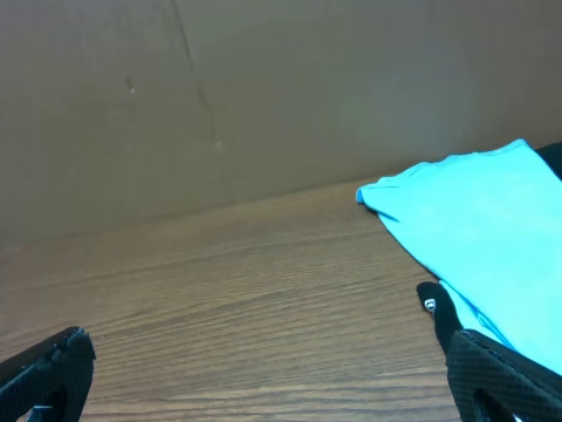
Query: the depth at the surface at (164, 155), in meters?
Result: 0.605 m.
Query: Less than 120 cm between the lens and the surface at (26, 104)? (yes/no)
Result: Yes.
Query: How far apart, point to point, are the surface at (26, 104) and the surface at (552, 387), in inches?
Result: 27.1 in.
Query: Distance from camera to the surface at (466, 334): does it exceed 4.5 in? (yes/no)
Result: No.
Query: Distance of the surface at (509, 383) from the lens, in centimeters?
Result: 7.3 cm.
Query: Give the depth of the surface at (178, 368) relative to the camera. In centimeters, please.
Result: 34.0 cm.
